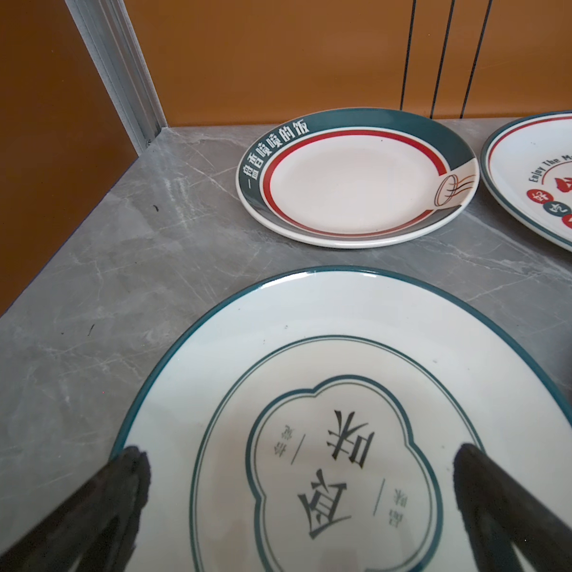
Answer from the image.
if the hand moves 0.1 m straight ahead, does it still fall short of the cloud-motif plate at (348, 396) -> No
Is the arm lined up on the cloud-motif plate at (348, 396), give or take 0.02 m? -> No
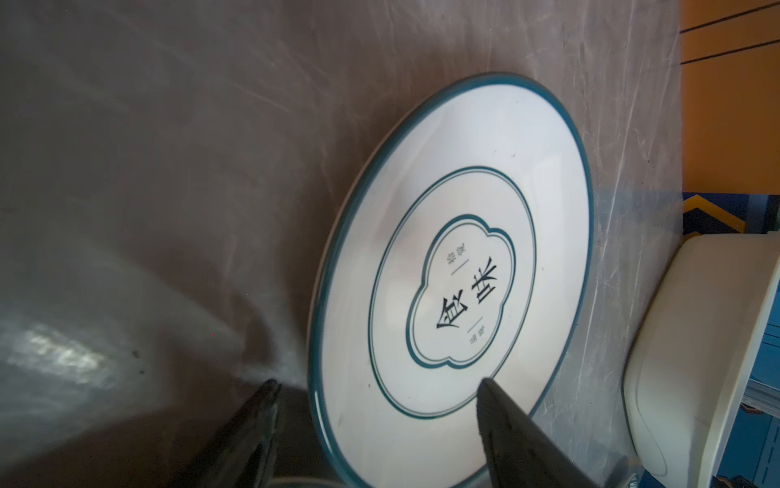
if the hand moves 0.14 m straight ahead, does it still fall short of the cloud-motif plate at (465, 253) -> No
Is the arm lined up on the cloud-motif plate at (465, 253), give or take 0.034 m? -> No
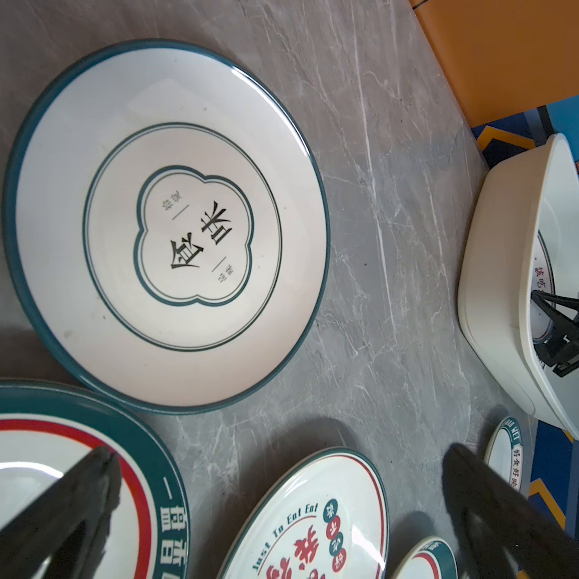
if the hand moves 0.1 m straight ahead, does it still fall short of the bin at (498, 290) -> Yes
